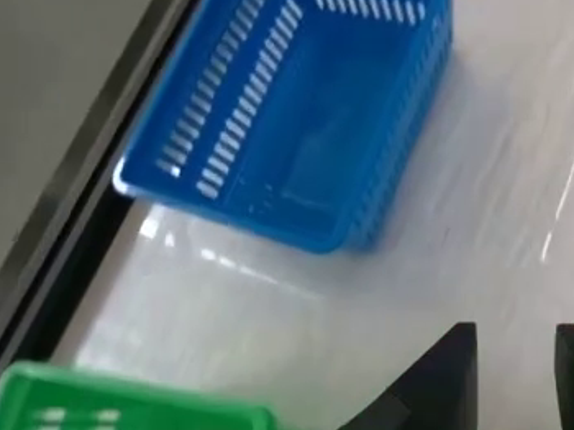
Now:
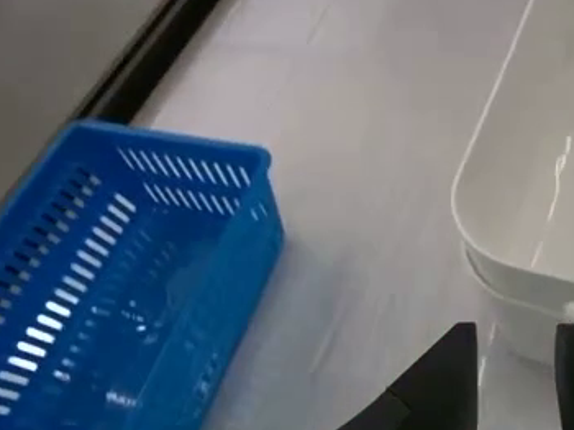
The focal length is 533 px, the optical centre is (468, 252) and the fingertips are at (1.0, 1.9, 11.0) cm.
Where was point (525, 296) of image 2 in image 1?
out of view
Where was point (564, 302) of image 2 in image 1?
out of view
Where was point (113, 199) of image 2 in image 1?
[285, 2]
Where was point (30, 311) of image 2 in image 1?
[222, 116]
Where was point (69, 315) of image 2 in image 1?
[250, 126]
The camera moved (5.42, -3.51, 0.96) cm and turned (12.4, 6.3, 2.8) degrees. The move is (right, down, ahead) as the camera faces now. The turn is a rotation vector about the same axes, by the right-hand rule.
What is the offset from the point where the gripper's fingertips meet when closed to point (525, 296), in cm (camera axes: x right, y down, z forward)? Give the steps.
Same point in image 1: out of view, so can't triangulate
Depth by eye ≈ 16.1 cm
Right of the camera = (x - centre x) · depth / focal length = (525 - 468) · 16.1 / 533 = 1.7 cm
Down from the camera = (y - centre y) · depth / focal length = (296 - 252) · 16.1 / 533 = 1.3 cm
From the fingertips = (right, down, depth) - fingertips = (1.7, 1.3, 16.1) - (1.0, 1.9, 11.0) = (0.7, -0.6, 5.1) cm
Is that point where the fingertips would close? no
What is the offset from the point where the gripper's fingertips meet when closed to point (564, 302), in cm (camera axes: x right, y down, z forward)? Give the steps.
Same point in image 1: out of view, so can't triangulate
Depth by eye ≈ 15.6 cm
Right of the camera = (x - centre x) · depth / focal length = (564 - 468) · 15.6 / 533 = 2.8 cm
Down from the camera = (y - centre y) · depth / focal length = (302 - 252) · 15.6 / 533 = 1.5 cm
From the fingertips = (right, down, depth) - fingertips = (2.8, 1.5, 15.6) - (1.0, 1.9, 11.0) = (1.8, -0.4, 4.6) cm
Is that point where the fingertips would close? no
